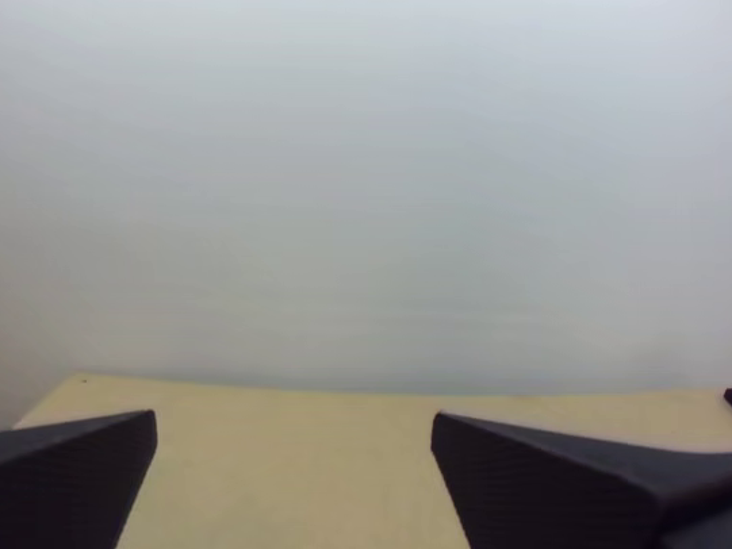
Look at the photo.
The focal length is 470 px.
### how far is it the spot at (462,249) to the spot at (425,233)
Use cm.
5.7

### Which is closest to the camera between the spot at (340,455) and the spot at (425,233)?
spot at (340,455)

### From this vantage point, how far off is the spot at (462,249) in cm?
61.4

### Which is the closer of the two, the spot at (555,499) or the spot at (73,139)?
spot at (555,499)

